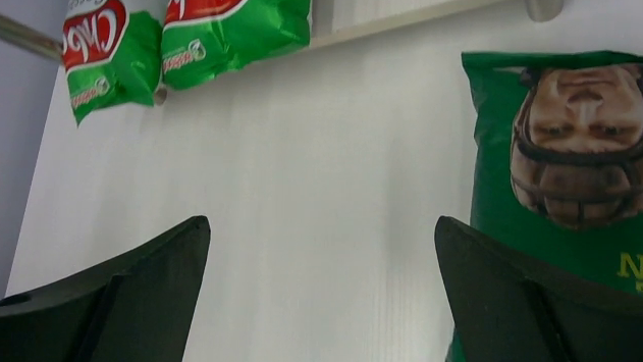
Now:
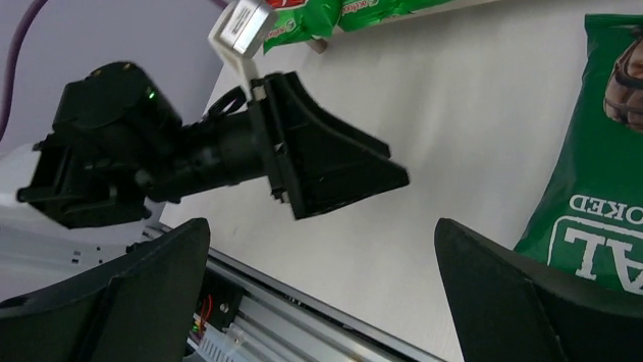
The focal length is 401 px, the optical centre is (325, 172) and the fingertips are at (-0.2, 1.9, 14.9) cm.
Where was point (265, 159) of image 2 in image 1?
out of view
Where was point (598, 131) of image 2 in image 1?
[511, 223]
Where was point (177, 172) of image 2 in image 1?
out of view
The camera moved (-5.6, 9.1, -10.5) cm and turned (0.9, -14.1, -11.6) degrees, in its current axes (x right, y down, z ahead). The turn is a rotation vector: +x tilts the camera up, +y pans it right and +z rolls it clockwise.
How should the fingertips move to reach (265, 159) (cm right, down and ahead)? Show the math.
Same point in image 1: out of view, so can't triangulate
Depth by eye ≈ 27.5 cm
Right of the camera = (x − centre x) × depth / focal length = (265 − 325) × 27.5 / 401 = -4.1 cm
Down from the camera = (y − centre y) × depth / focal length = (159 − 172) × 27.5 / 401 = -0.9 cm
From the fingertips = (right, down, depth) − fingertips = (-4.1, -0.9, 27.5) − (-0.2, 1.9, 14.9) = (-3.9, -2.8, 12.6) cm
Is that point where the fingertips would close? no
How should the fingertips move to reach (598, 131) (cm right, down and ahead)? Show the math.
Same point in image 1: (511, 223)
Lens distortion: small
With the camera's turn undone = (511, 223) rotated by (-0.9, 14.1, 11.6) degrees = (631, 292)
Shift in y = 292 − 131 = 161 px
Pixels from centre = 292 − 172 = 120 px
Depth = (focal length × move down − pixels from centre × move ahead) / shift = (401 × 9.1 − 120 × (-10.5)) / 161 = (3649.1 − (-1260)) / 161 = 4909.1 / 161 = 30.5 cm
Right of the camera ≈ 21.1 cm
Down from the camera ≈ -3.2 cm
From the fingertips = (right, down, depth) − fingertips = (21.1, -3.2, 30.5) − (-0.2, 1.9, 14.9) = (21.3, -5.1, 15.6) cm
Is that point where the fingertips would close? no
